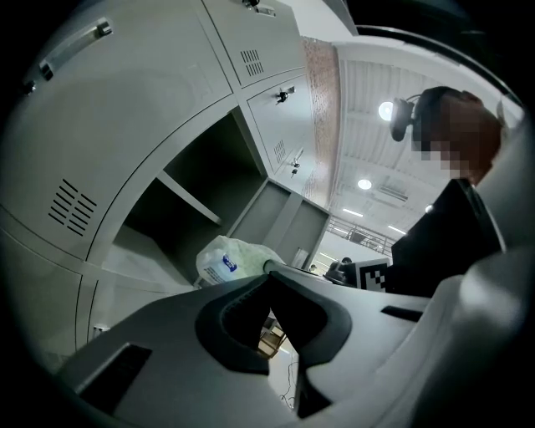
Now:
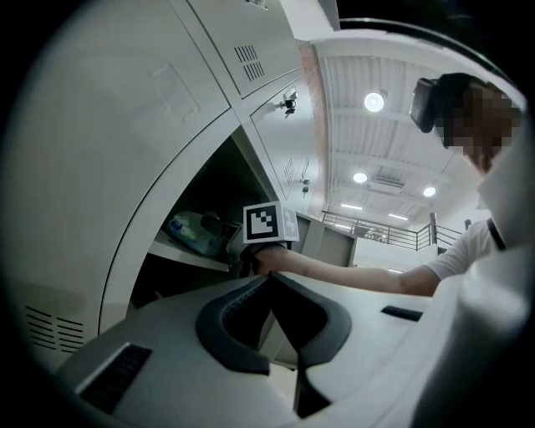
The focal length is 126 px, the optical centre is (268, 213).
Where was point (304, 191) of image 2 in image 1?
[293, 172]
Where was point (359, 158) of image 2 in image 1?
[366, 165]
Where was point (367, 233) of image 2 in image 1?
[363, 240]
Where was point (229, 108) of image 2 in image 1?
[231, 93]
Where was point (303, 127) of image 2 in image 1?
[301, 118]
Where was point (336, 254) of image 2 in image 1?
[308, 224]
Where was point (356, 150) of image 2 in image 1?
[365, 156]
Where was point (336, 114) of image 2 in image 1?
[349, 118]
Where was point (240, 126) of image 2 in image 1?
[237, 106]
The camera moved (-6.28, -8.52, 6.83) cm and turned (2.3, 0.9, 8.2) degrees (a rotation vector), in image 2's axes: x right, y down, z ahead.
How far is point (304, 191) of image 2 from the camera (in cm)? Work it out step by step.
Same point in image 1: (293, 172)
Lens distortion: small
With the camera's turn undone = (293, 172) rotated by (-2.3, -0.9, -8.2) degrees = (285, 175)
Disparity in x = 285 - 304 = -19 px
Pixels from centre = 285 - 268 = 17 px
Depth = (focal length * move right - pixels from centre * move ahead) / disparity = (126 * (-6.28) - 17 * 6.83) / (-19) = (-791.28 - 116.11) / (-19) = -907.39 / (-19) = 47.8 cm
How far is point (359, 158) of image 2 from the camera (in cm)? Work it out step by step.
Same point in image 1: (366, 165)
Lens distortion: too large to triangulate
Estimated depth ≈ 354.3 cm
